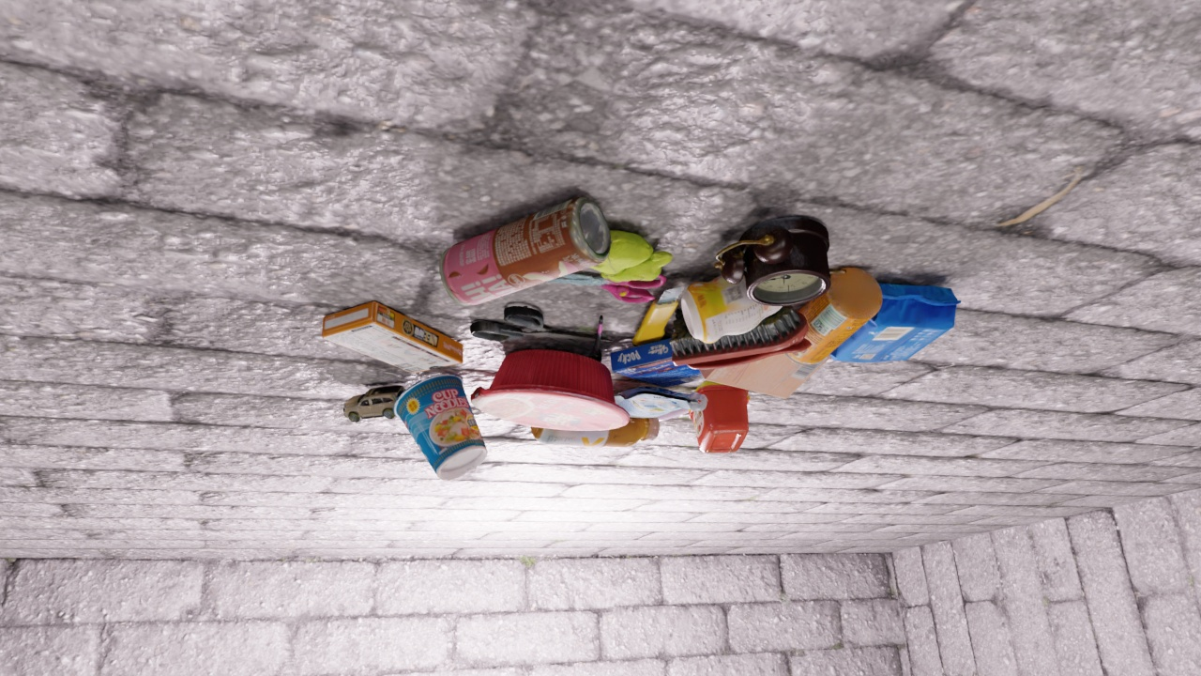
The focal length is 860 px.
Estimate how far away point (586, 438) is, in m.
1.213
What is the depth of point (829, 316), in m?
0.888
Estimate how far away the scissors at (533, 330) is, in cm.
97.6
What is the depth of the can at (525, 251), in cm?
73.6
